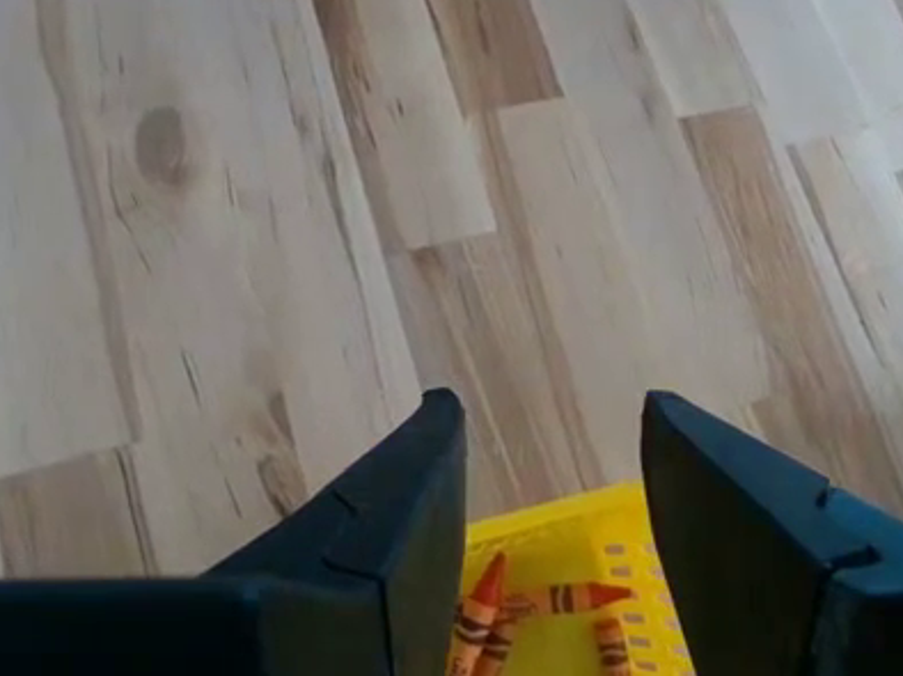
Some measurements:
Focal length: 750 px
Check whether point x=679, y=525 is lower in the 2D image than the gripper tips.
yes
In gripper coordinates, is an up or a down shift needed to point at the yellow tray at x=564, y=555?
down
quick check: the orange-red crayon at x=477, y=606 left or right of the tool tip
left
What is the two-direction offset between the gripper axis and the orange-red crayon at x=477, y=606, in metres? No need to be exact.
0.02 metres to the left, then 0.11 metres down
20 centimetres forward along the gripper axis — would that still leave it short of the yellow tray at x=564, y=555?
no
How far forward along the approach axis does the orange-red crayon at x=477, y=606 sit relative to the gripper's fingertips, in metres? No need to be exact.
0.08 metres
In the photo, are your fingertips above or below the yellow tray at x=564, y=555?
above
